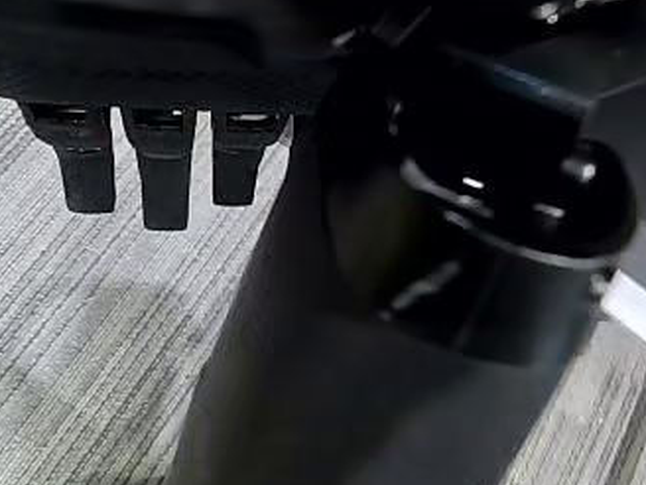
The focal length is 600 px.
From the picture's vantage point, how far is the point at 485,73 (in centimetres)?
6.3

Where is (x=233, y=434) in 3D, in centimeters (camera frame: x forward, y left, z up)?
(7.4, 1.1, -2.4)

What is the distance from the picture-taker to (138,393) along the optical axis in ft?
1.834

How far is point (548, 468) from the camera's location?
28.04 inches

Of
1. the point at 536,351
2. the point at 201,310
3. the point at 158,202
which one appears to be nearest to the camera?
the point at 536,351

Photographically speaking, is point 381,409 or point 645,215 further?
point 645,215

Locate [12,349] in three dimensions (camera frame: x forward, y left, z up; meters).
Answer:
(0.519, 0.285, -0.099)

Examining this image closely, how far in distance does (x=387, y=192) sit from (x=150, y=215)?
0.559ft

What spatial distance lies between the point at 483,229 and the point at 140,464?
0.569 metres

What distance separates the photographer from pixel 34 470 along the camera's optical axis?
0.513 m

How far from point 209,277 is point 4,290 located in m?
0.196

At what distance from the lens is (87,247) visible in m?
0.558

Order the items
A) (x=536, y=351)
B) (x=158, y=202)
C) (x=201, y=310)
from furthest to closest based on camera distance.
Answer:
(x=201, y=310), (x=158, y=202), (x=536, y=351)

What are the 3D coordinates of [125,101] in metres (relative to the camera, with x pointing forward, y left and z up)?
(0.080, 0.028, 0.020)

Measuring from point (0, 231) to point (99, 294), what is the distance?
11.0 cm

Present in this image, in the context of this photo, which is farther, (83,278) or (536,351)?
(83,278)

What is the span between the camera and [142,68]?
0.219ft

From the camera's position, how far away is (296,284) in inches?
2.63

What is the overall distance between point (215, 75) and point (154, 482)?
0.564 metres

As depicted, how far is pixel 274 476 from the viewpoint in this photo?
70 mm

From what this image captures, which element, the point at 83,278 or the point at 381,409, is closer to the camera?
the point at 381,409

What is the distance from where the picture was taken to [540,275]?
0.057 meters

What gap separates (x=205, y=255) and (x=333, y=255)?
21.80 inches
